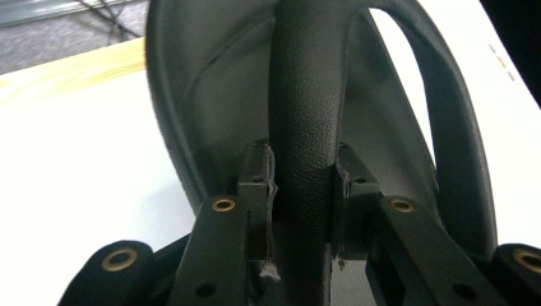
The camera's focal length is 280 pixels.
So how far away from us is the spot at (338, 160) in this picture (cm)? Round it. 9
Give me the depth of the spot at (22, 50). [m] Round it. 0.99
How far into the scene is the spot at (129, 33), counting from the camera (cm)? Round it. 107
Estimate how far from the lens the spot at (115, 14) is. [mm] 1079
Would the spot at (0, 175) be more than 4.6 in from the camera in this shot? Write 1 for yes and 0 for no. 1
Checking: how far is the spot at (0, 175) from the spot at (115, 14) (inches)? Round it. 40
